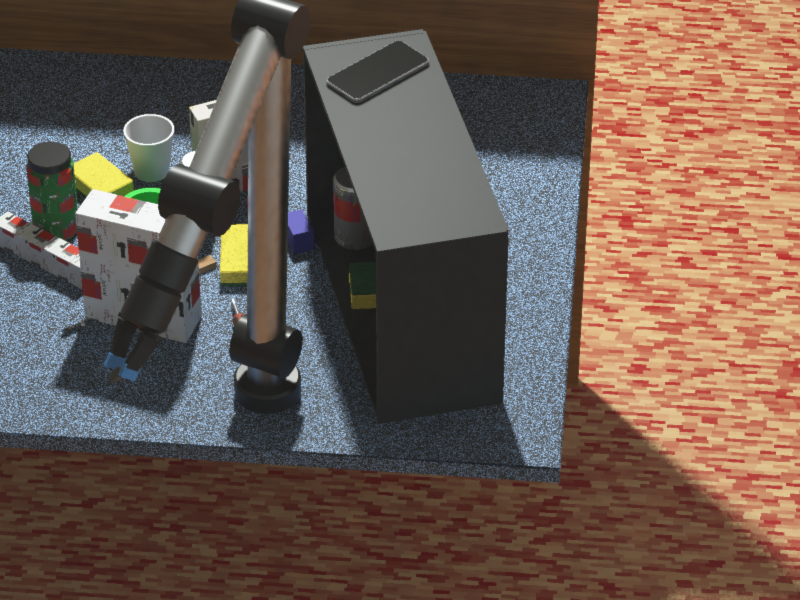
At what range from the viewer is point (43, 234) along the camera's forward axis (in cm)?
454.5

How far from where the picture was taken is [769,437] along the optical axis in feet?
17.27

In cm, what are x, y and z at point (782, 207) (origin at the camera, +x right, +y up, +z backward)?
(74.2, 17.9, -575.1)

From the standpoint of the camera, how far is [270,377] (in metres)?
4.28

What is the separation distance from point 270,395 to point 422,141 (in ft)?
1.40

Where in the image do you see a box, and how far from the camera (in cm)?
(40, 248), 452.4 cm

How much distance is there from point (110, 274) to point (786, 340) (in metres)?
1.57

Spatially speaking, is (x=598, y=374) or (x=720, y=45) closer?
(x=598, y=374)

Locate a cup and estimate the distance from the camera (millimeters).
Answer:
(150, 146), 4650 millimeters

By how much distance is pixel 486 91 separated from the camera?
4.89 meters

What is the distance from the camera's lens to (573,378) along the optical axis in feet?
17.57

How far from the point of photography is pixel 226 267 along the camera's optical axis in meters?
4.51

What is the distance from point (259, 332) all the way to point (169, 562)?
0.91 metres

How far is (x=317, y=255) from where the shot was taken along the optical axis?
15.011ft

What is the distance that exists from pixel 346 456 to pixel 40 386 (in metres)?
0.47

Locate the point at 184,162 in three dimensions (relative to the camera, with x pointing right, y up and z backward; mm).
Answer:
(-330, 210, -4534)

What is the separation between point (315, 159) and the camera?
457.0 cm

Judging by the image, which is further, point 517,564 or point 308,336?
point 517,564

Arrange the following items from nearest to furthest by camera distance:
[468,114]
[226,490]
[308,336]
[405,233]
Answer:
[405,233] < [308,336] < [468,114] < [226,490]
